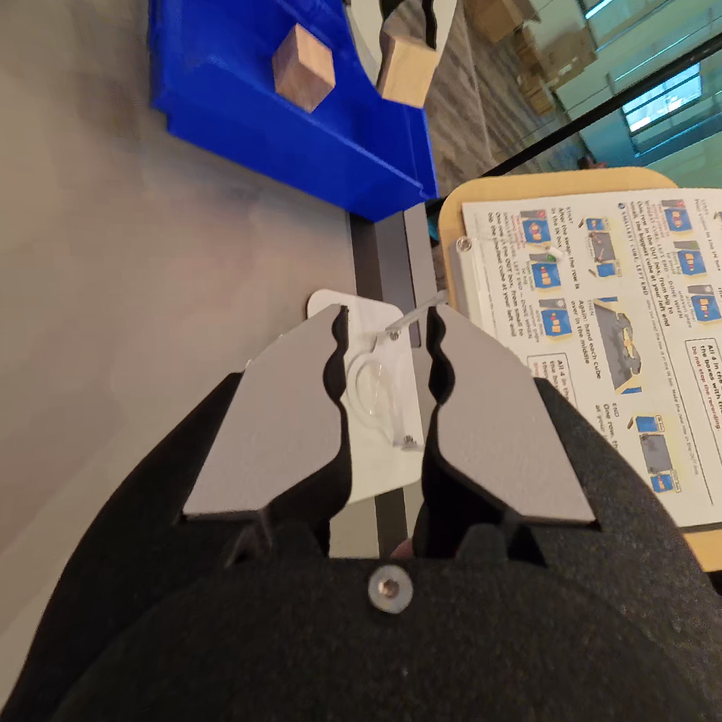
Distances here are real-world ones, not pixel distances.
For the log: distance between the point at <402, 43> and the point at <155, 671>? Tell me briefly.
Around 356 millimetres.
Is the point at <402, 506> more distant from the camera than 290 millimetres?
yes
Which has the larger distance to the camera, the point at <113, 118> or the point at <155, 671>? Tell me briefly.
The point at <113, 118> is further away.
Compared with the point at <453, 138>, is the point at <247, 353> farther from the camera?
no
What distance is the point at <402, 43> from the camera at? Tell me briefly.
Roughly 260 millimetres.
